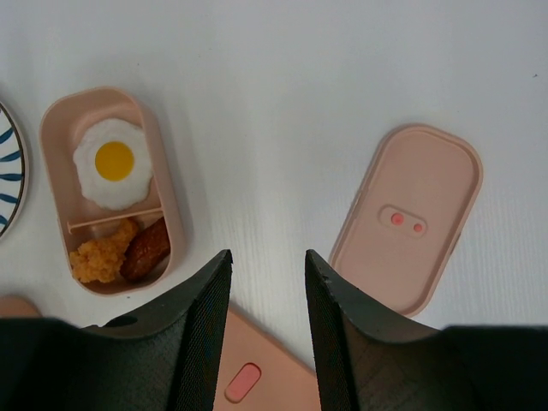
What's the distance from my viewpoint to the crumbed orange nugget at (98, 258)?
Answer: About 28.8 cm from the camera.
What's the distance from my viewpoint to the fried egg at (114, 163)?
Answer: About 33.6 cm from the camera.
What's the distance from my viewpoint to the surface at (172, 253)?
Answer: About 30.0 cm from the camera.
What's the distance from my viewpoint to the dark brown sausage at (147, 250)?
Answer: About 32.1 cm from the camera.
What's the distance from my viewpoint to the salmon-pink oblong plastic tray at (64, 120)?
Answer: About 32.2 cm from the camera.
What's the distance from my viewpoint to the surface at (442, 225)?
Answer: About 31.8 cm from the camera.
